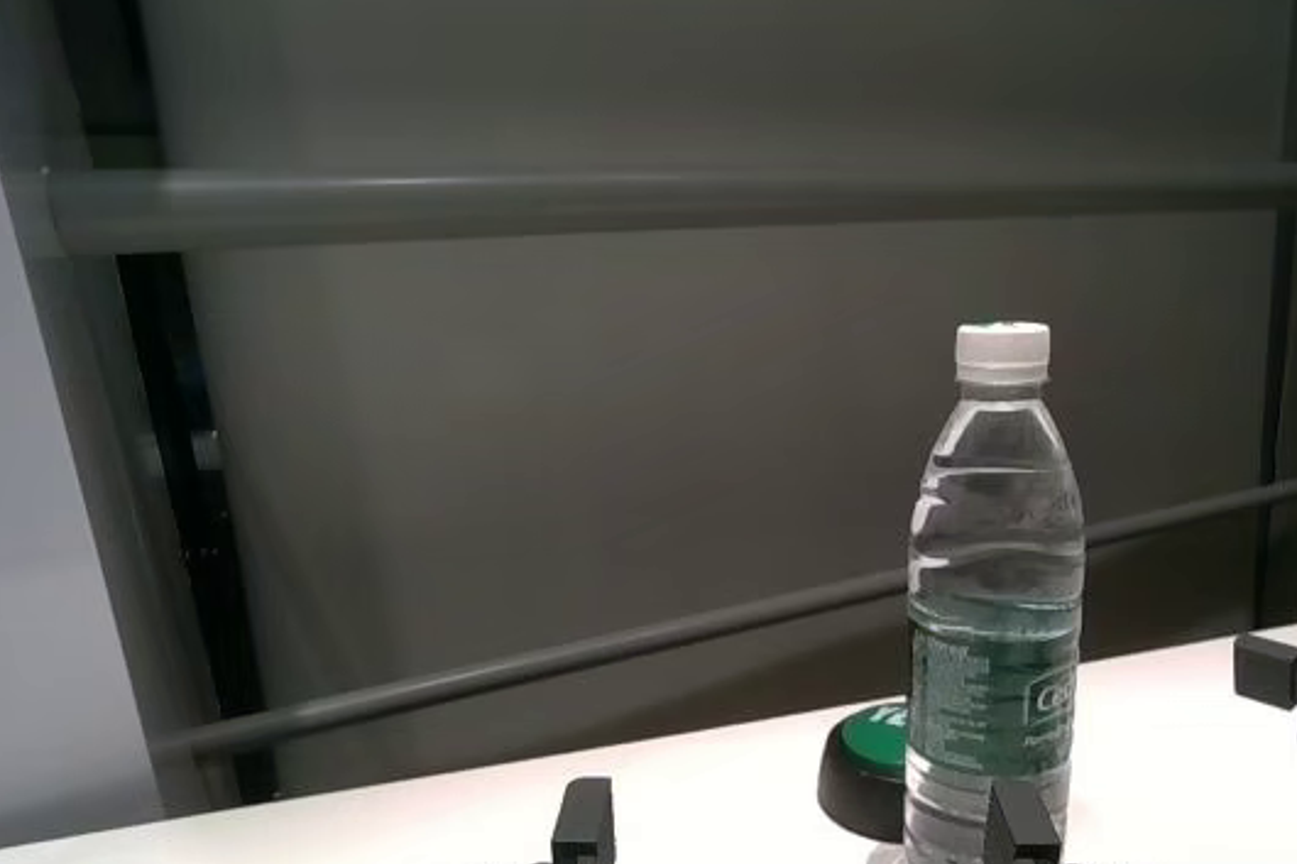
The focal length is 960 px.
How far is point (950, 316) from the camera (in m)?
1.054
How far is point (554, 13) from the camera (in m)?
0.819
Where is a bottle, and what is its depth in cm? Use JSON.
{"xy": [994, 522], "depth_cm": 32.6}
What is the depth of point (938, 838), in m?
0.366
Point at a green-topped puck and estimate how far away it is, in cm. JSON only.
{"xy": [865, 750], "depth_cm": 43.5}
